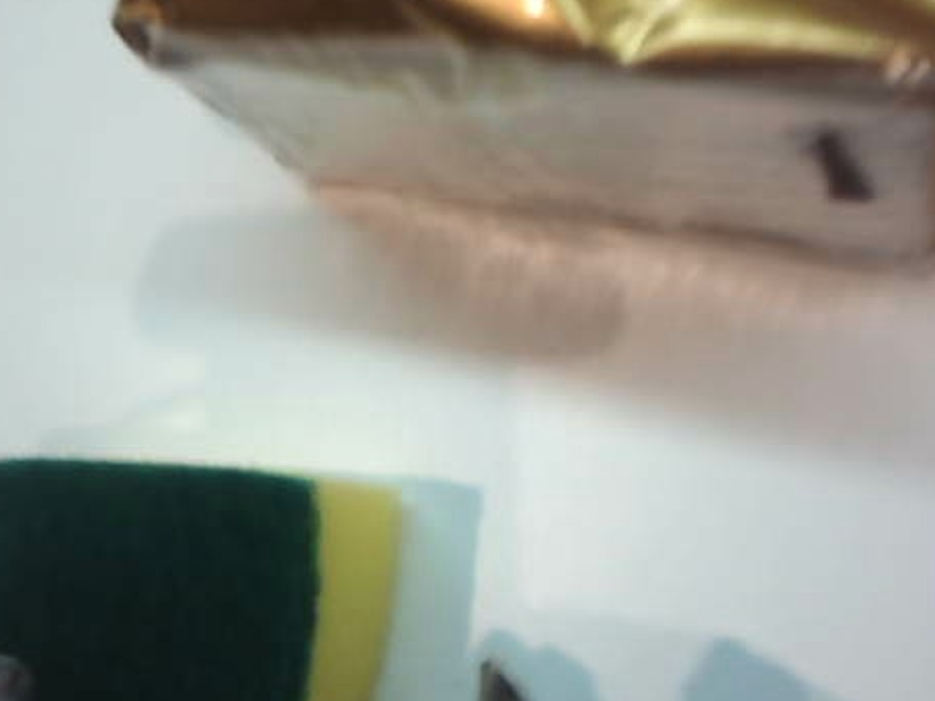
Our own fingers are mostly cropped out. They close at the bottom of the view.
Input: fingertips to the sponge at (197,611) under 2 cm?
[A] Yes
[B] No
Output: [B] No
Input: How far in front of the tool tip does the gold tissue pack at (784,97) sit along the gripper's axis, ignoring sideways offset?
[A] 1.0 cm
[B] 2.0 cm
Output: [B] 2.0 cm
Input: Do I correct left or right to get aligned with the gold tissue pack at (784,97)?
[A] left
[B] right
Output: [B] right
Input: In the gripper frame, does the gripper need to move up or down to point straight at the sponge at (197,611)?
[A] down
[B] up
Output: [A] down
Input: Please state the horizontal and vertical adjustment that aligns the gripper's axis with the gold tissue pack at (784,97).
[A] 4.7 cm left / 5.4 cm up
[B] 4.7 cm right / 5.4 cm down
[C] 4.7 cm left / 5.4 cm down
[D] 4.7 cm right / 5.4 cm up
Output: [D] 4.7 cm right / 5.4 cm up
